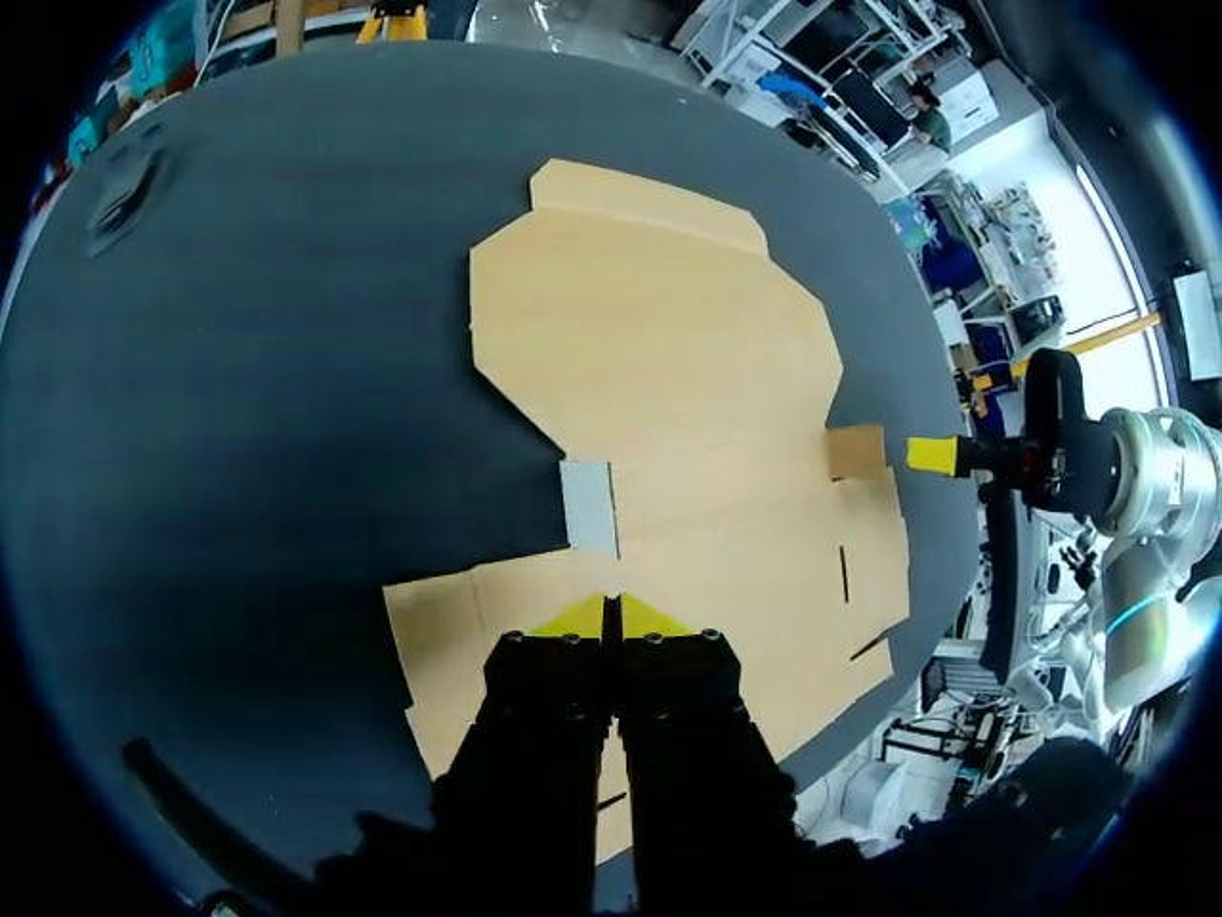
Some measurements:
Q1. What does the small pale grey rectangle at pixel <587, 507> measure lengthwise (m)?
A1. 0.037 m

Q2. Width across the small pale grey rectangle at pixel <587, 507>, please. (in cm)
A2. 2.1 cm

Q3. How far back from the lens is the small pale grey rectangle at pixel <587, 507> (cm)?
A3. 17.3 cm

